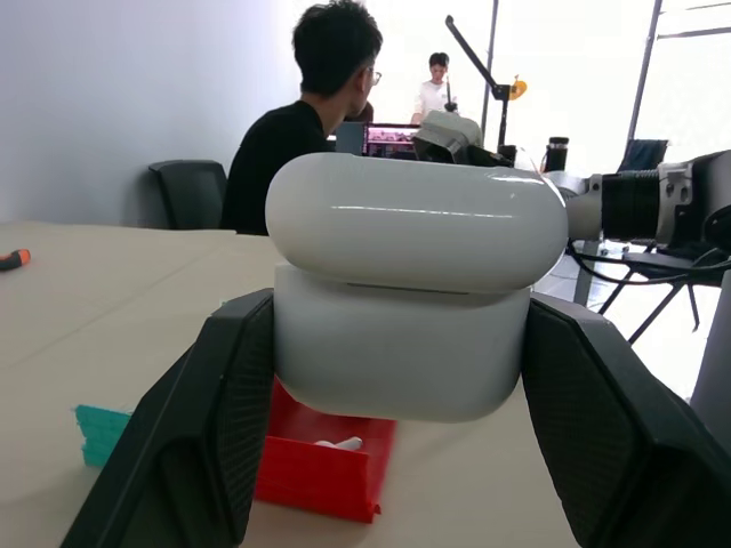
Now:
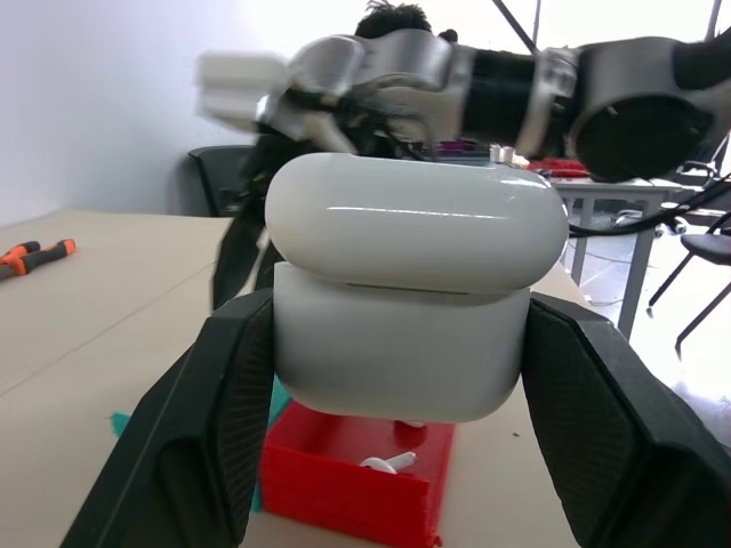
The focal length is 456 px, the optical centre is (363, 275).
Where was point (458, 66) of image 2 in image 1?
moved
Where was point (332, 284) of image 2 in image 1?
moved
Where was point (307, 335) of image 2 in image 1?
moved
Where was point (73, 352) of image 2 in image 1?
[32, 357]
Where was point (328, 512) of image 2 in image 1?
[283, 489]
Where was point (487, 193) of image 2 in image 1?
moved
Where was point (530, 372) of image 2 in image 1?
on the gripper
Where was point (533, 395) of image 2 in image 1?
on the gripper
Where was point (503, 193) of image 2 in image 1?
moved
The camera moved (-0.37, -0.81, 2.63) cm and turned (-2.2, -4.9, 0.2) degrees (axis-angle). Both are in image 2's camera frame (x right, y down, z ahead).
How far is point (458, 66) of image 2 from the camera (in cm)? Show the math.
Match in image 1: it moved, so can't triangulate
Depth ≈ 24.0 cm
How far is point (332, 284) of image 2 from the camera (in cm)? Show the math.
Match in image 1: it moved, so can't triangulate
Depth ≈ 8.4 cm
